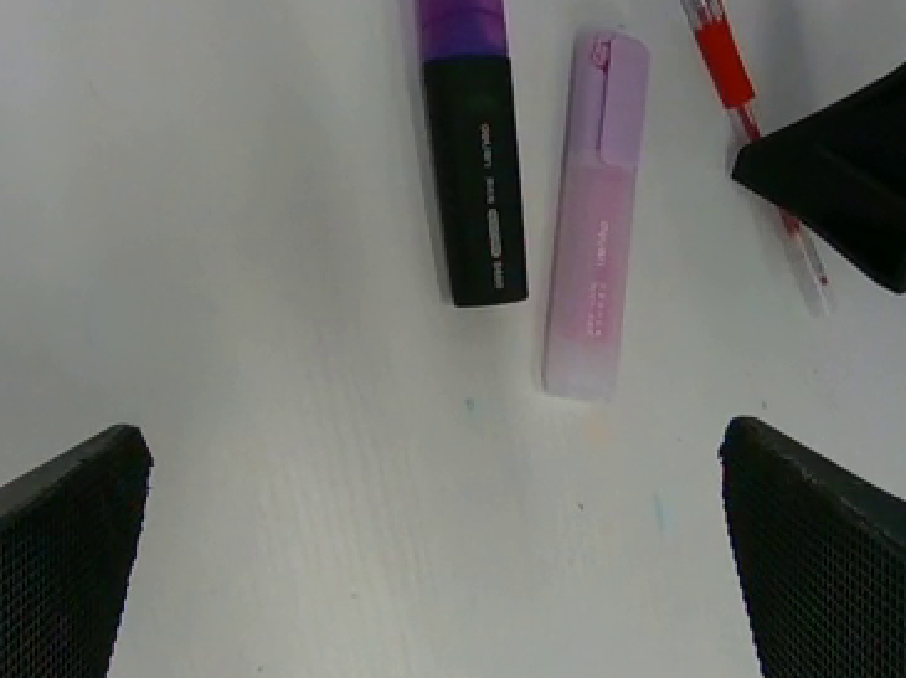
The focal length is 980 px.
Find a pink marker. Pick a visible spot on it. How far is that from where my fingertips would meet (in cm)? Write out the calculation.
Where the fingertips would meet: pixel (427, 444), depth ~ 14.9 cm
Pink marker: pixel (609, 58), depth ~ 30.3 cm
Forward = object depth - fingertip depth = 30.3 - 14.9 = 15.4 cm
Right of the fingertips ~ 5.5 cm
Down from the fingertips ~ -10.1 cm
Total distance = sqrt(forward**2 + right**2 + down**2) = sqrt(15.4**2 + 5.5**2 + (-10.1)**2) = 19.2 cm
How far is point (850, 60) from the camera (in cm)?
36.5
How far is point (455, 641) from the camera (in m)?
0.290
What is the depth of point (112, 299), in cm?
25.3
